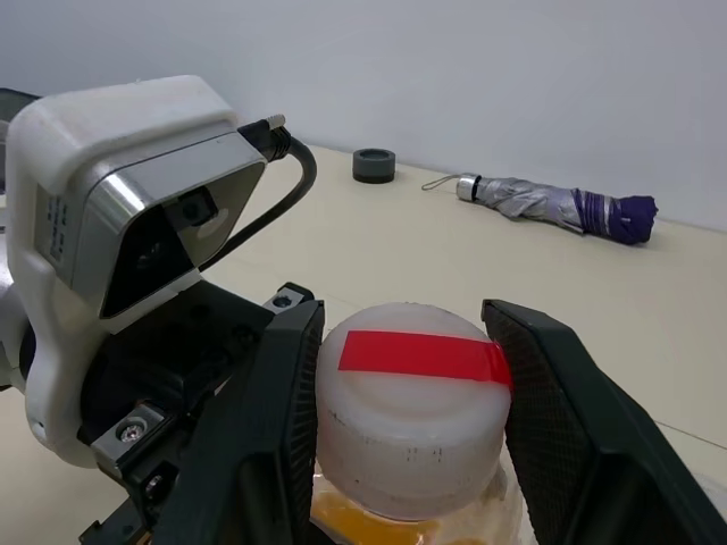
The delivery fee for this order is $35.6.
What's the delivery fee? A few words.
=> $35.6
Which sits closer to the camera, the spot at pixel (123,142) or the spot at pixel (373,195), in this frame?
=> The spot at pixel (123,142)
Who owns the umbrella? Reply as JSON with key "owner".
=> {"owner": "can't tell from the photo"}
Checking: how far is the spot at pixel (602,226) from my camera right now?
=> Roughly 512 mm
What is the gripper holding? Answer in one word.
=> Bottle
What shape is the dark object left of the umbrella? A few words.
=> A short round cylinder
Distance of the cap seen at (415,404) from the lens?
=> Roughly 77 mm
How much distance lies between the cap seen at (415,404) and the spot at pixel (602,226), point to point?
=> Roughly 520 mm
